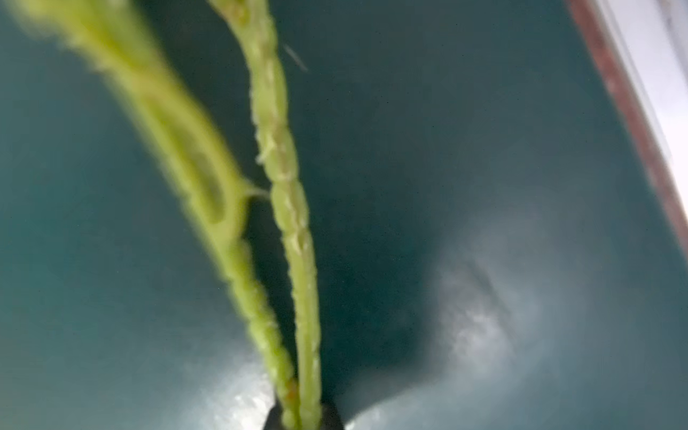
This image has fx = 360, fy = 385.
I want to know how far the spot at pixel <594, 73> is from the camera. about 3 inches
does the spot at pixel <77, 130> exceed 5 inches in distance from the camera no
I'd like the distance from the camera to the spot at pixel <340, 204>. about 3 inches
I'm trying to tell which is farther from the camera, the spot at pixel <195, 13> or the spot at pixel <591, 424>. the spot at pixel <591, 424>
